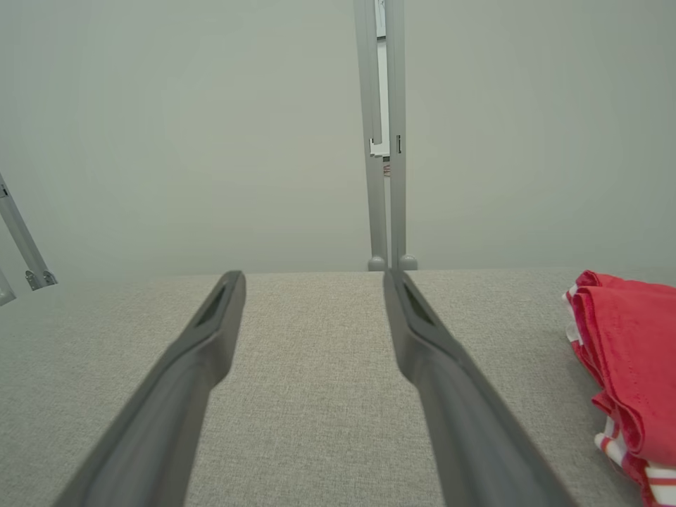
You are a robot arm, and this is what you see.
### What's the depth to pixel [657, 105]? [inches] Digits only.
23.6

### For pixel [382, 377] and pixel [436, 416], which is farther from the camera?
pixel [382, 377]

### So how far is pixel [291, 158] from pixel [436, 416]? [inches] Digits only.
28.1

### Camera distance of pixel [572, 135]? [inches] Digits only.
25.3

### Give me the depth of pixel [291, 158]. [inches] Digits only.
28.9

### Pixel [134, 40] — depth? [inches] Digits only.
25.5

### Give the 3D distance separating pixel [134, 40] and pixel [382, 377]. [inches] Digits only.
30.5

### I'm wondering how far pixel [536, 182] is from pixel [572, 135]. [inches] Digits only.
3.7

